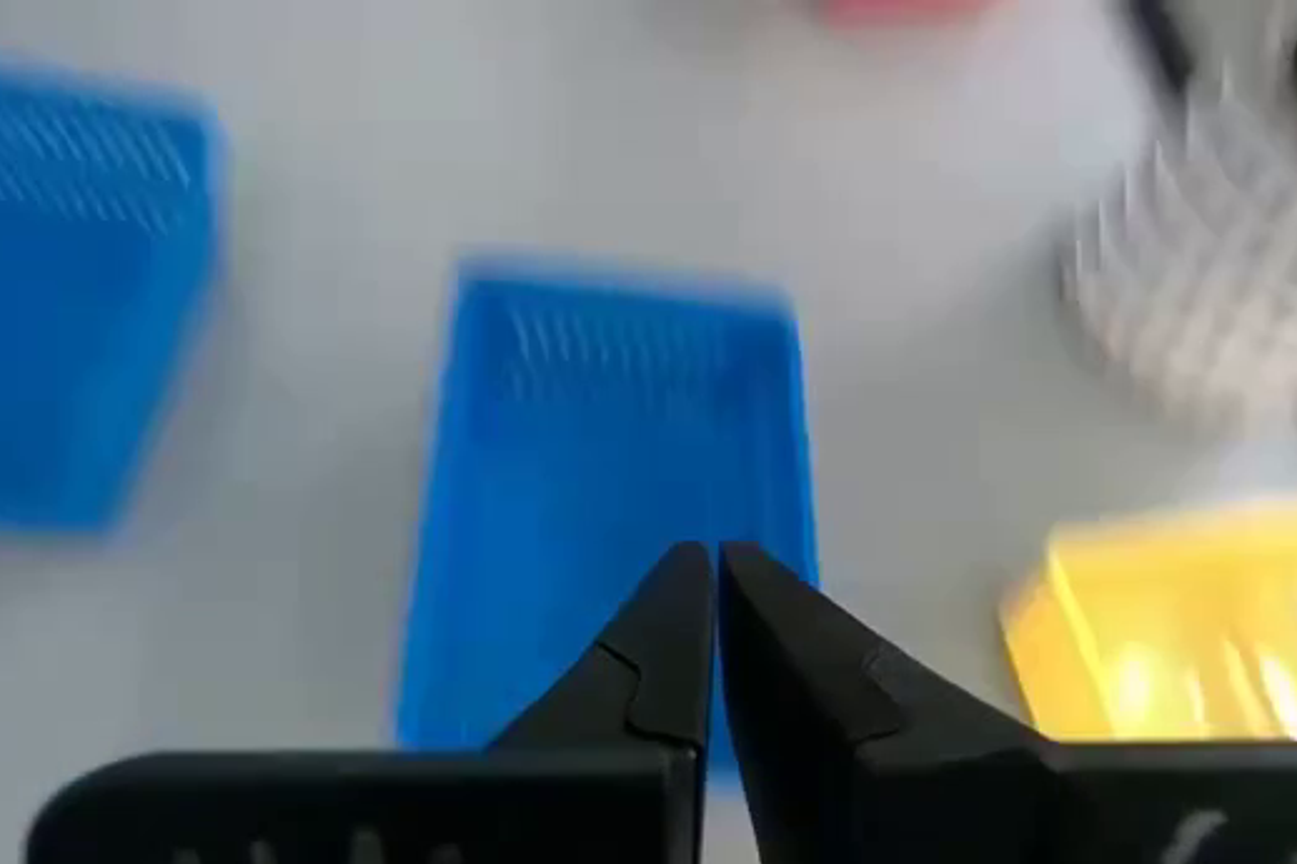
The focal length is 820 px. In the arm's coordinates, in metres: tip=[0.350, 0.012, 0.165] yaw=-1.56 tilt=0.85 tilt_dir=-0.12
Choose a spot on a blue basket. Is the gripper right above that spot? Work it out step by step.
Blue basket: pixel (33, 184)
Spot straight below the gripper: (608, 748)
Error right in the picture ≈ -0.214 m
Error up in the picture ≈ 0.181 m
Picture right, in the arm's axes = (cos(yaw), sin(yaw)) = (cos(-1.56), sin(-1.56)) = (0.011, -1.000)
Picture up, in the arm's axes = (-sin(yaw), cos(yaw)) = (1.000, 0.011)
Move = error right × picture right + error up × picture up = -0.214 × (0.011, -1.000) + 0.181 × (1.000, 0.011) = (0.179, 0.216) m
New position = tip + move = (0.350, 0.012) + (0.179, 0.216) = (0.529, 0.228) m
Distance to move = √(0.179² + 0.216²) = 0.281 m
Lined up (within 0.02 m)? 0.281 ≥ 0.02, so no
